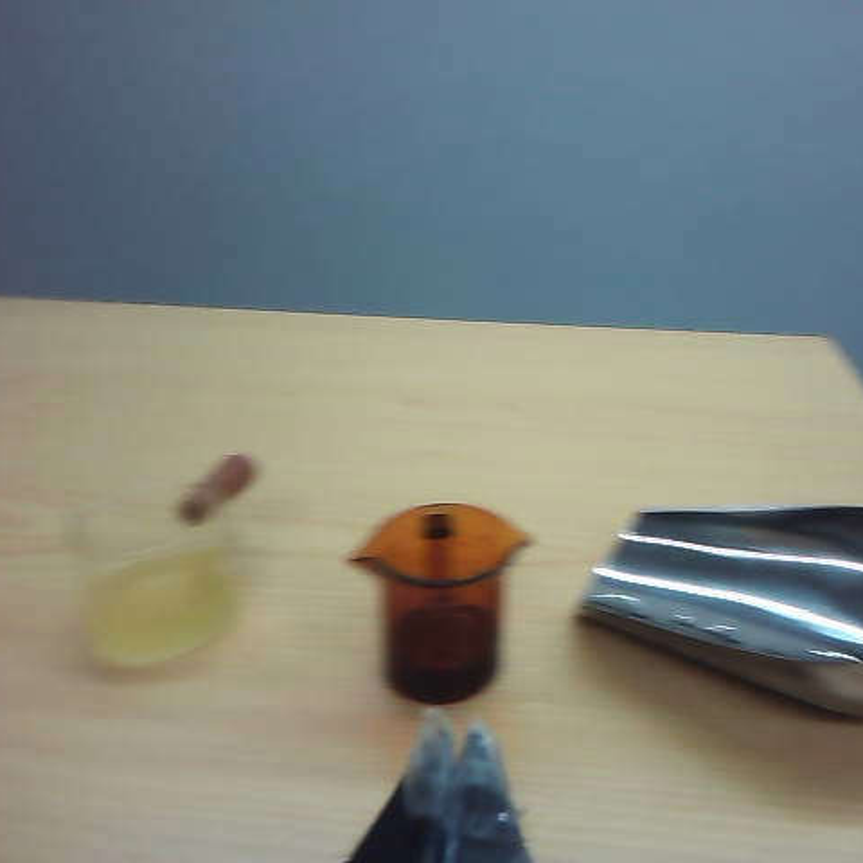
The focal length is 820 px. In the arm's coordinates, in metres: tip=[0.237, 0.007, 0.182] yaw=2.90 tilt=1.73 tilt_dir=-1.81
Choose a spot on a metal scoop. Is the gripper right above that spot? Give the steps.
Metal scoop: at (797, 603)
Spot straight below the gripper: below the picture
Error right in the picture ≈ 0.124 m
Error up in the picture ≈ 0.234 m
Picture right, in the arm's axes = (cos(yaw), sin(yaw)) = (cos(2.90), sin(2.90)) = (-0.971, 0.239)
Picture up, in the arm's axes = (-sin(yaw), cos(yaw)) = (-0.239, -0.971)
Move = error right * picture right + error up * picture up = 0.124 * (-0.971, 0.239) + 0.234 * (-0.239, -0.971) = (-0.176, -0.198) m
Goal = tip + move = (0.237, 0.007) + (-0.176, -0.198) = (0.061, -0.191) m
Distance to move = sqrt((-0.176)^2 + (-0.198)^2) = 0.265 m
Lined up (within 0.02 m)? 0.265 >= 0.02, so no
